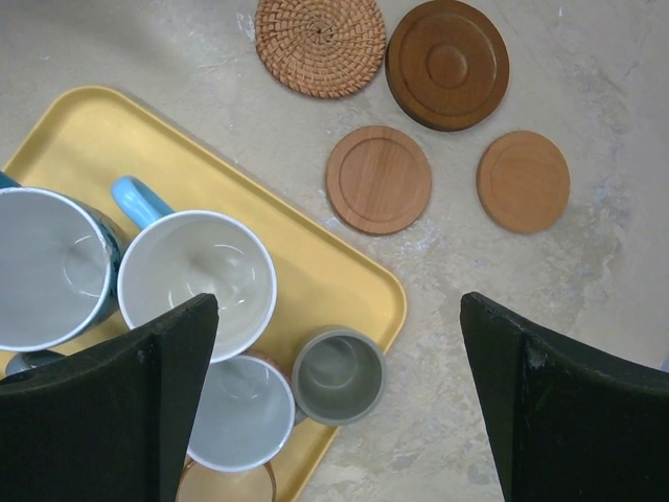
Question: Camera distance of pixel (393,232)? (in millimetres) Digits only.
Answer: 341

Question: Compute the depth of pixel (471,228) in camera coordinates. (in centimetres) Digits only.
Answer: 36.0

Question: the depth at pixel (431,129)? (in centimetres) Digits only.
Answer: 35.3

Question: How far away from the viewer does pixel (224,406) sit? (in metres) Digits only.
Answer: 0.290

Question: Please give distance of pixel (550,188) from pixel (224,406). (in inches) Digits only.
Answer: 12.9

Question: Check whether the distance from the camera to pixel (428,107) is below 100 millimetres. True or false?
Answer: False

